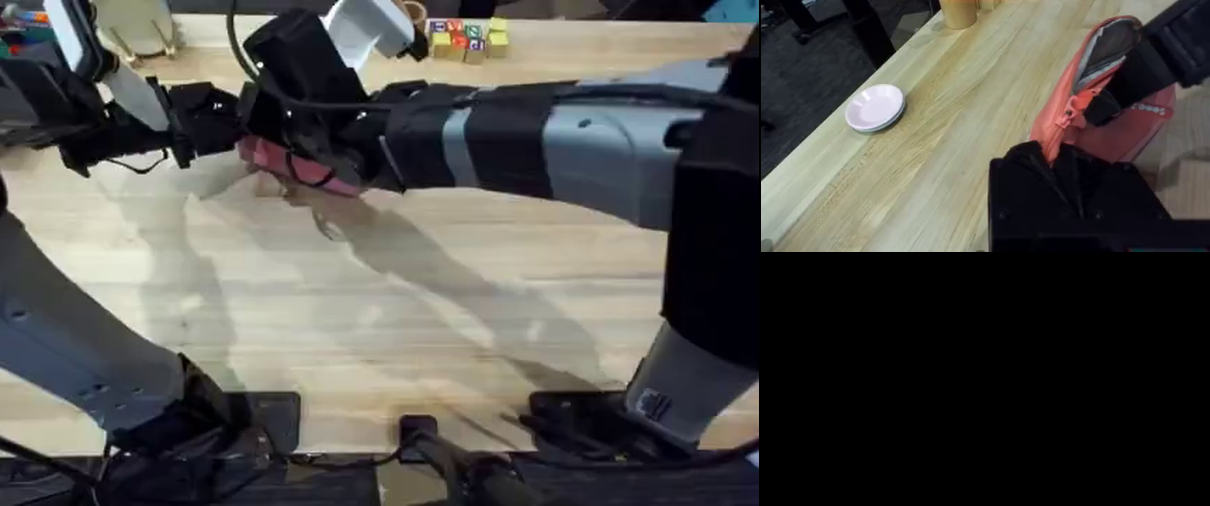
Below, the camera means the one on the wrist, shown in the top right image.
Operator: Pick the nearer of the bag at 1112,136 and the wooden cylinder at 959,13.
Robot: The bag.
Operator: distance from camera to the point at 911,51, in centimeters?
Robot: About 43.3 centimeters.
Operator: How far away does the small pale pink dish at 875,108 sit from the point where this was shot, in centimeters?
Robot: About 35.2 centimeters.
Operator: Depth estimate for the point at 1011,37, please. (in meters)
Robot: Around 0.416 meters.
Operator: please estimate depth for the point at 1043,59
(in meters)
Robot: I'd say 0.373 meters.
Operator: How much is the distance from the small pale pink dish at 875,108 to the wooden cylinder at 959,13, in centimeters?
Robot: Looks like 21.3 centimeters.
